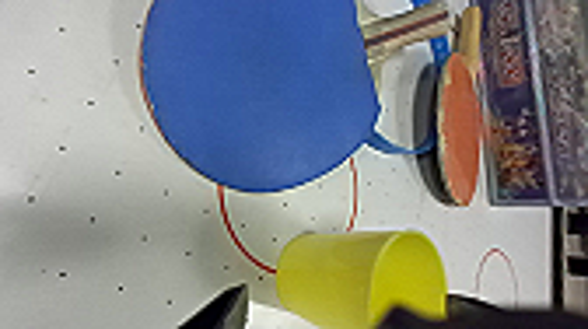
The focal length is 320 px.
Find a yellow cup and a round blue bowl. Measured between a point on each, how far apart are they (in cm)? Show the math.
Yellow cup: at (362, 278), depth ≈ 15.3 cm
Round blue bowl: at (253, 89), depth ≈ 19.5 cm
Gap across the image ≈ 11.7 cm
Depth gap = 19.5 − 15.3 = 4.2 cm
Straight-line distance = √(gap across the image² + depth gap²) = √(11.7² + 4.2²) = 12.4 cm
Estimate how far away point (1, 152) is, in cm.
13.8
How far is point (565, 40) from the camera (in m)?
0.48
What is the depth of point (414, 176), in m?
0.32
